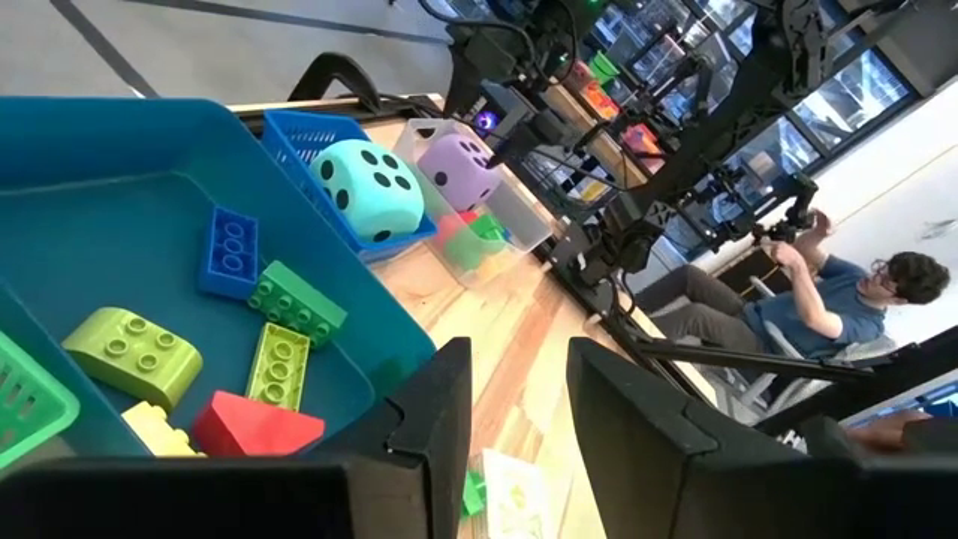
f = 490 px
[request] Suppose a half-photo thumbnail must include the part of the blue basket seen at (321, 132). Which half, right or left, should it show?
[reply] left
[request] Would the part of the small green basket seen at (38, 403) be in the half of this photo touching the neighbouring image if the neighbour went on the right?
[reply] no
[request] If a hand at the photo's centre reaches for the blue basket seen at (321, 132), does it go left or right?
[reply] left
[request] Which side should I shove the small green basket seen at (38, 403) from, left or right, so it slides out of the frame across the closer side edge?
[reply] right
